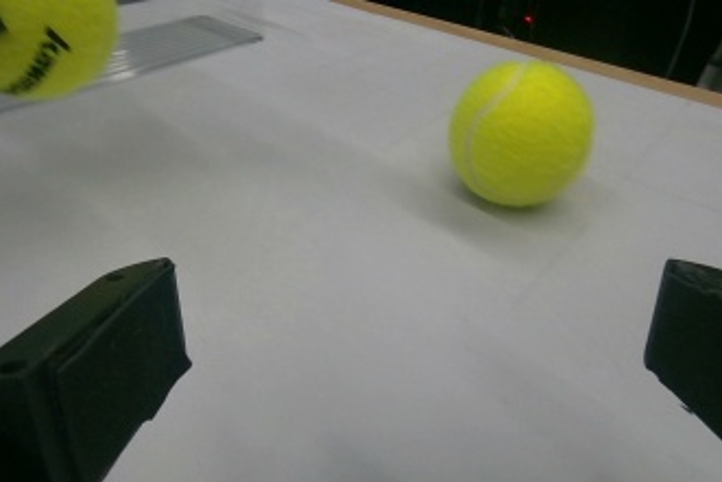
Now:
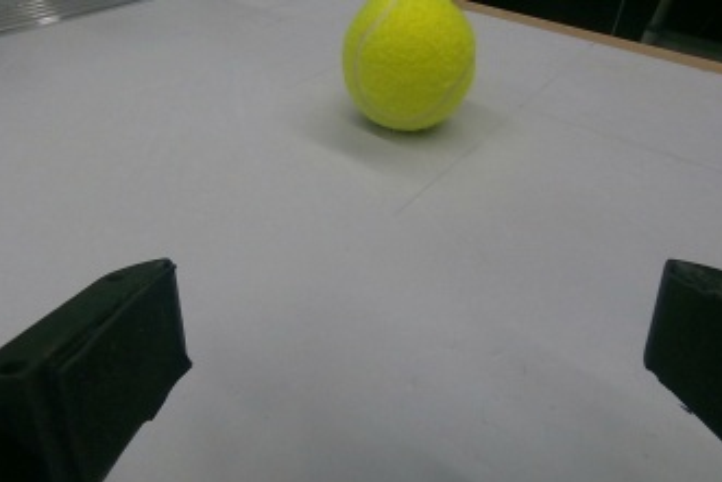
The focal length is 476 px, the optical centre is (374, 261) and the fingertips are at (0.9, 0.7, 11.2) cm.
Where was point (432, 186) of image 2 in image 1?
[545, 273]
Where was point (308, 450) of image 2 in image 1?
out of view
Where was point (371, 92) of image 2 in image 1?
[484, 170]
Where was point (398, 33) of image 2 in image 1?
[520, 114]
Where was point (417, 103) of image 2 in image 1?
[534, 184]
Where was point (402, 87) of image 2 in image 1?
[519, 169]
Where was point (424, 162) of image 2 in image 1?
[533, 243]
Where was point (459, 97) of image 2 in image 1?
[574, 176]
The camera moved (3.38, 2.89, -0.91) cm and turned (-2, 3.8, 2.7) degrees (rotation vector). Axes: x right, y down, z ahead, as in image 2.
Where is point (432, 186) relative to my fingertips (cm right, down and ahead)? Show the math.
In image 1: (545, 273)
Lens distortion: small
With the camera's turn undone = (545, 273) rotated by (2, -3.8, -2.7) degrees = (510, 249)
Shift in x = 510 − 432 = 78 px
Pixels from centre = 510 − 374 = 136 px
Depth = (focal length × move right − pixels from centre × move ahead) / shift = (476 × 3.38 − 136 × (-0.91)) / 78 = (1608.88 − (-123.76)) / 78 = 1732.64 / 78 = 22.2 cm
Right of the camera = (x − centre x) × depth / focal length = (432 − 374) × 22.2 / 476 = 2.7 cm
Down from the camera = (y − centre y) × depth / focal length = (186 − 261) × 22.2 / 476 = -3.5 cm
From the fingertips = (right, down, depth) − fingertips = (2.7, -3.5, 22.2) − (0.9, 0.7, 11.2) = (1.8, -4.2, 11.0) cm
Between the fingers? no
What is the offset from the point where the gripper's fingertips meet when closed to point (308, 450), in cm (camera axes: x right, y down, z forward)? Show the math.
In image 1: out of view, so can't triangulate
Estimated depth ≈ 12.5 cm
Right of the camera = (x − centre x) × depth / focal length = (308 − 374) × 12.5 / 476 = -1.7 cm
Down from the camera = (y − centre y) × depth / focal length = (450 − 261) × 12.5 / 476 = 5.0 cm
From the fingertips = (right, down, depth) − fingertips = (-1.7, 5.0, 12.5) − (0.9, 0.7, 11.2) = (-2.6, 4.3, 1.3) cm
Between the fingers? no
